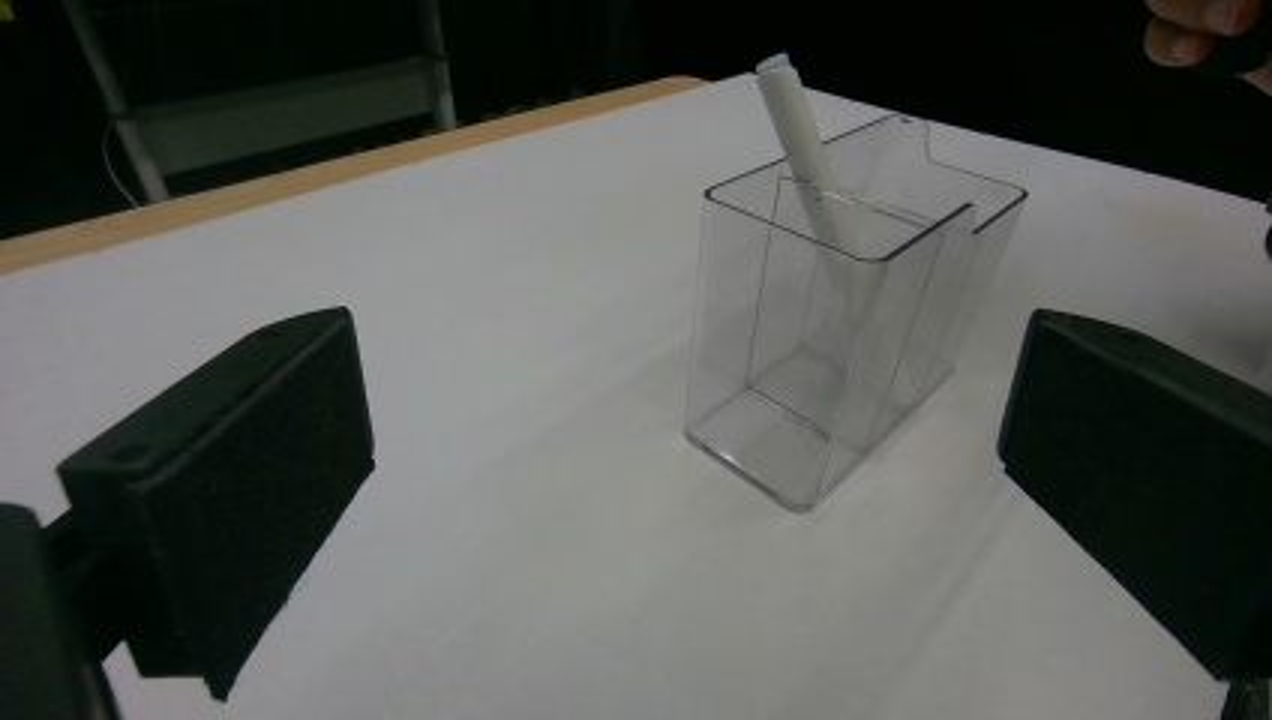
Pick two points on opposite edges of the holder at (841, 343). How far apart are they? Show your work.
True span ~ 15.9 cm
Edge pixels: (742, 475), (899, 115)
Span in pixels = sqrt((899 - 742)**2 + (475 - 115)**2) = 393 px
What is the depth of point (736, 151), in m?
0.531
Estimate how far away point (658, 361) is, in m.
0.304
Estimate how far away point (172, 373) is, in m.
0.290
